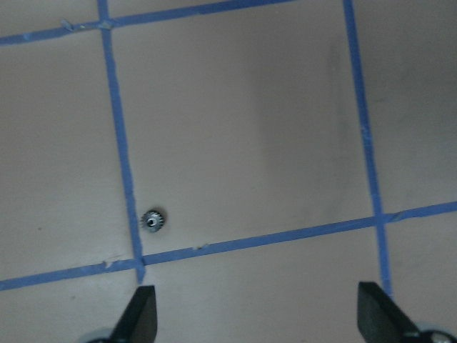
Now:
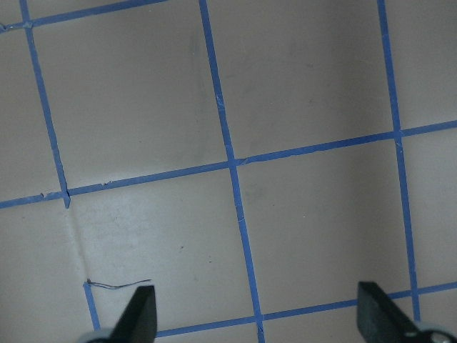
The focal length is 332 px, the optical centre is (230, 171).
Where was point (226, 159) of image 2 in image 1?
[371, 214]
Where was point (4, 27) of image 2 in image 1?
[72, 27]
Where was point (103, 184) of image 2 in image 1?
[195, 248]
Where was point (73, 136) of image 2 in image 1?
[157, 179]
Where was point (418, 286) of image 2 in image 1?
out of view
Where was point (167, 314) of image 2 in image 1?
out of view
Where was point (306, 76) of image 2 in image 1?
out of view
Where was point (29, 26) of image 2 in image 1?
[108, 26]
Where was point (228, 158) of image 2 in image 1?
[375, 212]
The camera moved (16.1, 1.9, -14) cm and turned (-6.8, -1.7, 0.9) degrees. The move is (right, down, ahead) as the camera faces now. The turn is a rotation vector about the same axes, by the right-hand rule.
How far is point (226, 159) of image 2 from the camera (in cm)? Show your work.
Match in image 1: (371, 214)
Lens distortion: small
With the camera's turn undone = (371, 214) rotated by (6.8, 1.7, -0.9) degrees = (382, 172)
Parallax in x = 382 - 226 = 156 px
Pixels from centre = 382 - 230 = 152 px
Depth = (focal length * move right - pixels from centre * move ahead) / parallax = (332 * 16.1 - 152 * (-14)) / 156 = (5345.2 - (-2128)) / 156 = 7473.2 / 156 = 47.9 cm
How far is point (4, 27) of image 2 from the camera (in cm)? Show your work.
Match in image 1: (72, 27)
Lens distortion: small
With the camera's turn undone = (72, 27) rotated by (6.8, 1.7, -0.9) degrees = (72, -17)
Parallax in x = 72 - 4 = 68 px
Pixels from centre = 72 - 230 = -158 px
Depth = (focal length * move right - pixels from centre * move ahead) / parallax = (332 * 16.1 - (-158) * (-14)) / 68 = (5345.2 - 2212) / 68 = 3133.2 / 68 = 46.1 cm
